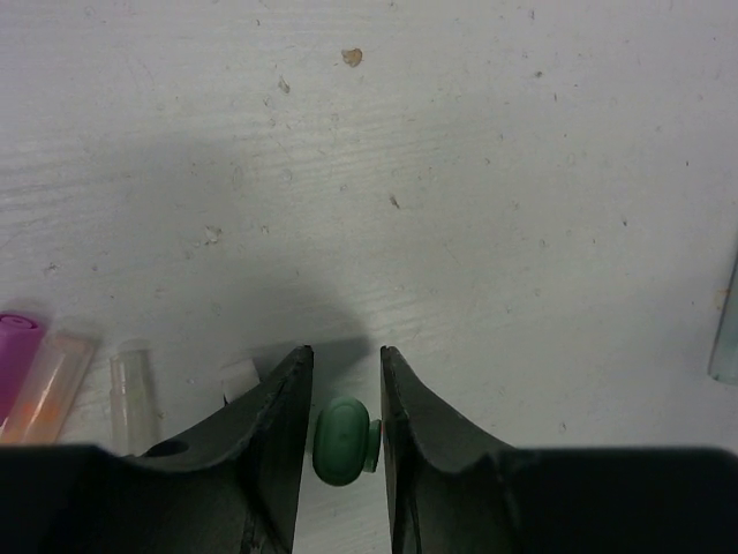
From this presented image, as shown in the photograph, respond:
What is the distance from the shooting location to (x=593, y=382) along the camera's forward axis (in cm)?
20.1

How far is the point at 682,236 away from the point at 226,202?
198 millimetres

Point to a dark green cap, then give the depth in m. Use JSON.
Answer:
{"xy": [344, 441], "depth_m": 0.135}

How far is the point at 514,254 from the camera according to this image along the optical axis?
17.4 cm

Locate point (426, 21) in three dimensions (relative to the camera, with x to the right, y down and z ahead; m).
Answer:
(0.016, -0.085, 0.146)

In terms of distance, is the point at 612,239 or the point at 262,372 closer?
the point at 262,372

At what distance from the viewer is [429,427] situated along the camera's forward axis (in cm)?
8.3

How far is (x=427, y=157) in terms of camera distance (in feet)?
0.506

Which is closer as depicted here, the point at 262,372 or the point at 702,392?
the point at 262,372

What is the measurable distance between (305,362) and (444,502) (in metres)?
0.088

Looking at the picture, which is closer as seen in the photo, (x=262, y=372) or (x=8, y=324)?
(x=8, y=324)

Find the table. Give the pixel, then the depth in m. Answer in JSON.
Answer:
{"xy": [461, 173], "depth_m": 0.160}

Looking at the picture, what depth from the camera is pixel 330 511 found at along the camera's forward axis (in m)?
0.166

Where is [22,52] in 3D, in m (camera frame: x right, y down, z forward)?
(-0.088, -0.057, 0.111)

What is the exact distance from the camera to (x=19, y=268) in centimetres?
11.9

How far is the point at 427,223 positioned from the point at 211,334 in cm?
8.1

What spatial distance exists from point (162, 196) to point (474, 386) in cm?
13.0

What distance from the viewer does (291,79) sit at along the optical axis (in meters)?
0.134

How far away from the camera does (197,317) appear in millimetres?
137
